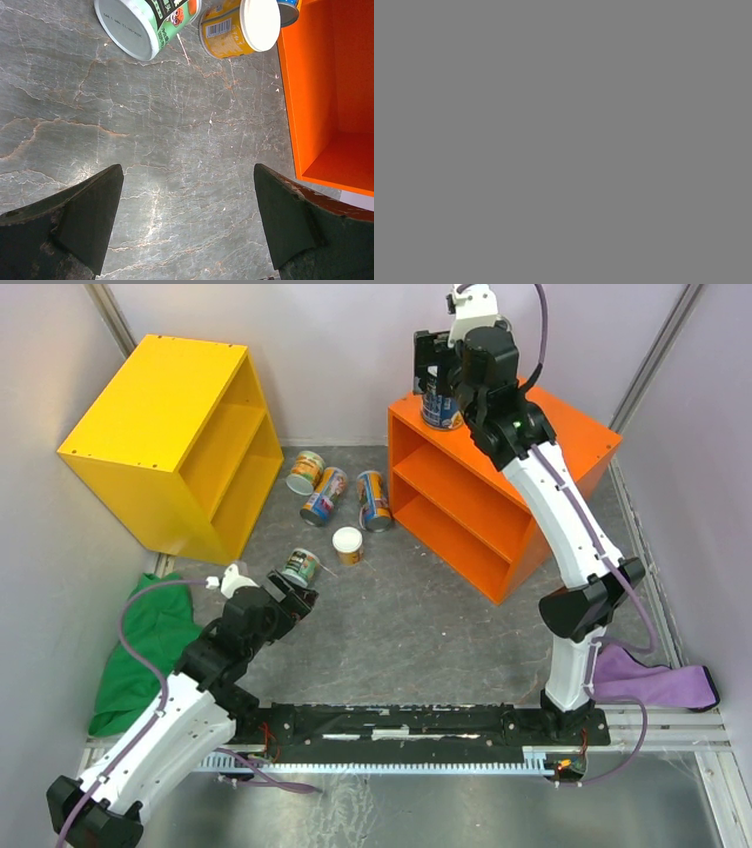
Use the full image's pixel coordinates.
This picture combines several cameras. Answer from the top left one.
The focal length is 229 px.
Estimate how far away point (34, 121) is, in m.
0.18
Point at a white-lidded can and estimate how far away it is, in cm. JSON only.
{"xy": [239, 26], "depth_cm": 23.7}
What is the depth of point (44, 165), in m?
0.19
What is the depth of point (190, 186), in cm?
30.0
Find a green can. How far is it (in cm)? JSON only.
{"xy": [143, 24], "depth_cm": 17.0}
